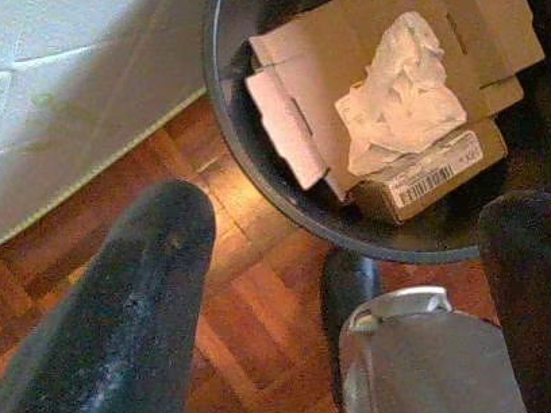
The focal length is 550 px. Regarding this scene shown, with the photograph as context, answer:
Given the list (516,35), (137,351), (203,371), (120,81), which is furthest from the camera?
(203,371)

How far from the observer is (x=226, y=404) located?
0.656m

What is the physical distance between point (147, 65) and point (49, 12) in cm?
15.3

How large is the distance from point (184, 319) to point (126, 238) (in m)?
0.015

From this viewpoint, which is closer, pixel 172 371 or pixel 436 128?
pixel 172 371

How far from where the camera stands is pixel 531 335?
81mm

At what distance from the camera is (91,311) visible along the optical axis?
0.065m

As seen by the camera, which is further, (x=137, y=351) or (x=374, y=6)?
(x=374, y=6)

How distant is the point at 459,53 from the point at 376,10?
0.081 metres

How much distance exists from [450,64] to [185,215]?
1.363 ft

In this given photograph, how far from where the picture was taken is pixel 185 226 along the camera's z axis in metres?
0.085

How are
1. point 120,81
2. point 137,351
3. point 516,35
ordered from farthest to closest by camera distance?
point 120,81 > point 516,35 > point 137,351

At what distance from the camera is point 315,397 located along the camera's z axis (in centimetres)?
64.1

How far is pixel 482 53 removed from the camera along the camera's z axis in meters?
0.436

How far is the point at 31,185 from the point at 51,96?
6.26 inches

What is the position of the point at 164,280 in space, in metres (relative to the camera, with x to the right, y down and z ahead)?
(-0.014, 0.010, 0.072)

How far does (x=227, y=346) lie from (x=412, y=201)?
0.315m

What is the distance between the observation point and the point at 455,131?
461 millimetres

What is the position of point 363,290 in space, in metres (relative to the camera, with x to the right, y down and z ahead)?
(0.098, 0.095, 0.601)

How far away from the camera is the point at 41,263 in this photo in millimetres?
669

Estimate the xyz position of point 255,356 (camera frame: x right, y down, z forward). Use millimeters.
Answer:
(-23, 179, 651)

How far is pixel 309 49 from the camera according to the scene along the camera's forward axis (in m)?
0.471

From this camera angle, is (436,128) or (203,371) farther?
(203,371)
